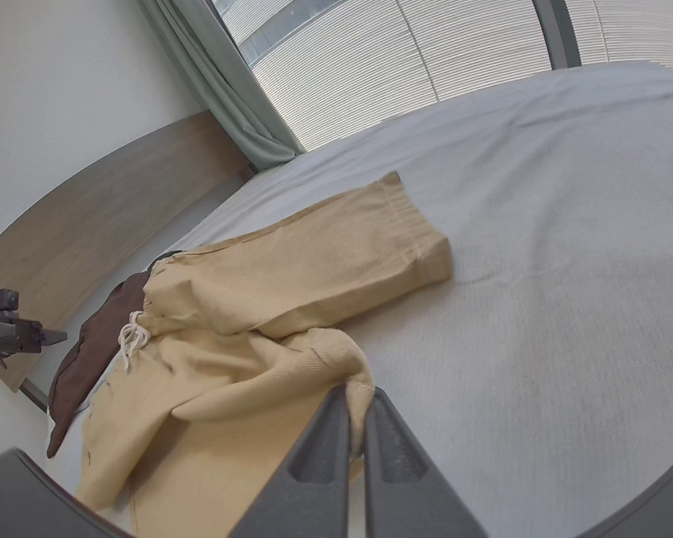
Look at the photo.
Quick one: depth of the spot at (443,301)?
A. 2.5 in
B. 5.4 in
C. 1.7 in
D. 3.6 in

B.

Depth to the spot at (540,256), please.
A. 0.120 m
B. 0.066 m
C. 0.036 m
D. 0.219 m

A.

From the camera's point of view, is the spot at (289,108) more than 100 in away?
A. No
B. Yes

A.

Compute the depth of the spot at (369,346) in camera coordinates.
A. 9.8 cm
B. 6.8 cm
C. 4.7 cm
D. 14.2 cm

D.

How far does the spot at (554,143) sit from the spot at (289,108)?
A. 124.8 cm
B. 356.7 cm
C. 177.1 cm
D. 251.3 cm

A.

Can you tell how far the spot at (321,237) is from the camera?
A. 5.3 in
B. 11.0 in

B.

